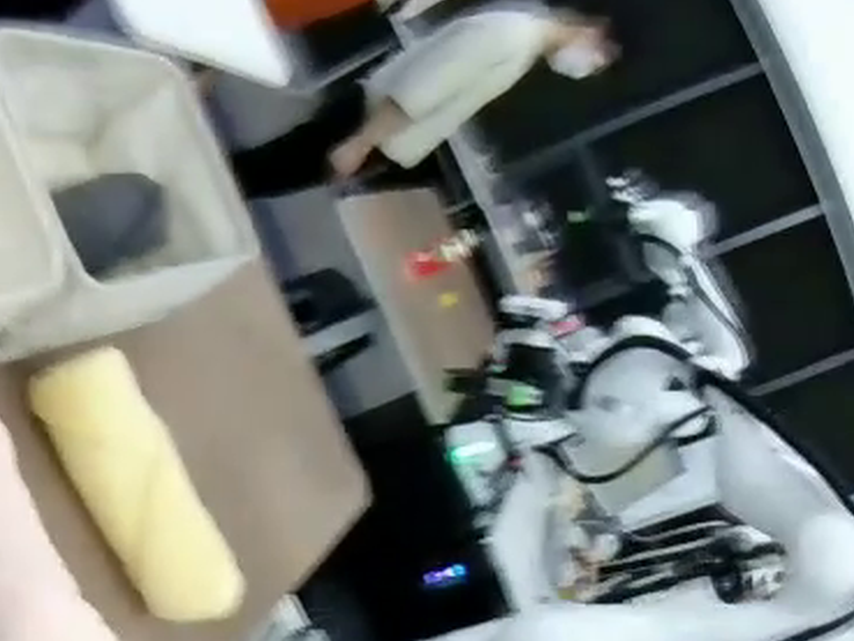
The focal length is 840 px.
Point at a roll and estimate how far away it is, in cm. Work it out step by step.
Position in the image: (114, 445)
Edges: (68, 360), (206, 619)
Apparent size = sqrt((206 - 68)^2 + (619 - 360)^2) = 293 px
True size ≈ 21.9 cm
Distance = focal length * true size / apparent size = 840 * 21.9 / 293 = 62.8 cm
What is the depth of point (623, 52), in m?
3.748
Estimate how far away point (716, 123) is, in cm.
372.4
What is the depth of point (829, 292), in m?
3.785
